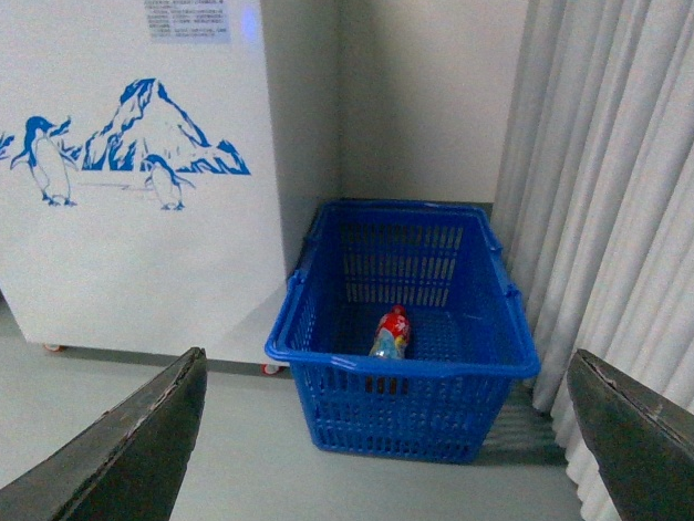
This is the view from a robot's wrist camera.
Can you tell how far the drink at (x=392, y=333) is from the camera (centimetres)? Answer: 82.7
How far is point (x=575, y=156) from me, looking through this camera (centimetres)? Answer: 63.1
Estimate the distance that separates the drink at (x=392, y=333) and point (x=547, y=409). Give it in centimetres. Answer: 29.5
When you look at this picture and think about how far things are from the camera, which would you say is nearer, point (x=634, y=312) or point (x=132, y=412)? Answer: point (x=132, y=412)
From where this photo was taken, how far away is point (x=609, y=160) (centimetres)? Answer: 53.2
